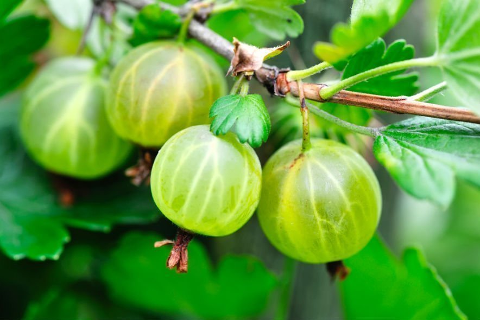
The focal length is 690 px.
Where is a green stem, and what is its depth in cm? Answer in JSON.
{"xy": [376, 73], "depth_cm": 10.6}
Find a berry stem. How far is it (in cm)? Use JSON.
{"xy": [304, 119], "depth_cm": 10.9}
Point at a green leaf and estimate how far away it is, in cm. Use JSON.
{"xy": [379, 60], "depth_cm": 11.5}
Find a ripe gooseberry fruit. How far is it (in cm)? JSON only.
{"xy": [319, 202], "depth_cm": 11.0}
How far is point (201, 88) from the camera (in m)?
0.121
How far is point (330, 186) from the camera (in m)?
0.110
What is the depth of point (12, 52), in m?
0.151
